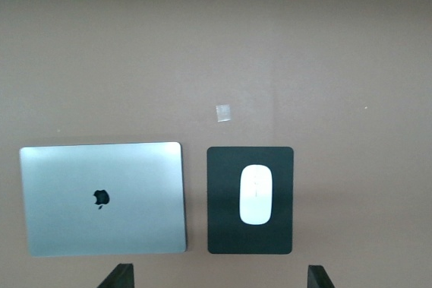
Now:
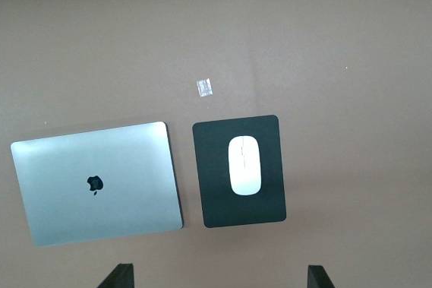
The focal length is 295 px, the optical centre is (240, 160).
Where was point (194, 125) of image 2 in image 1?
[209, 148]
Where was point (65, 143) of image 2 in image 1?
[76, 153]
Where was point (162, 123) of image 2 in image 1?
[177, 143]
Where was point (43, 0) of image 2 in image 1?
[73, 11]
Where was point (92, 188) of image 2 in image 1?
[97, 202]
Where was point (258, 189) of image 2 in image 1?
[267, 220]
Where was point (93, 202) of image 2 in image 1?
[97, 216]
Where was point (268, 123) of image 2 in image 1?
[283, 154]
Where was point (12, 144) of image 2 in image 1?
[21, 149]
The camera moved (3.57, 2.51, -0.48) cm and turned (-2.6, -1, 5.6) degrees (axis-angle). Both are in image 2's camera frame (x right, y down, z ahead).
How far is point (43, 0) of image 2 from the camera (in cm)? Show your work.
In image 1: (73, 11)
Lens distortion: small
Without the rotation = (73, 11) rotated by (2.6, 1, -5.6) degrees = (61, 13)
Disparity in x = 61 - 43 = 18 px
Pixels from centre = 61 - 240 = -179 px
Depth = (focal length × move right - pixels from centre × move ahead) / disparity = (295 × 3.57 - (-179) × (-0.48)) / 18 = (1053.15 - 85.92) / 18 = 967.23 / 18 = 53.7 cm
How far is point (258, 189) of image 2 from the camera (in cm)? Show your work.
In image 1: (267, 220)
Lens distortion: small
Without the rotation = (267, 220) rotated by (2.6, 1, -5.6) degrees = (277, 203)
Disparity in x = 277 - 258 = 19 px
Pixels from centre = 277 - 240 = 37 px
Depth = (focal length × move right - pixels from centre × move ahead) / disparity = (295 × 3.57 - 37 × (-0.48)) / 19 = (1053.15 - (-17.76)) / 19 = 1070.91 / 19 = 56.4 cm
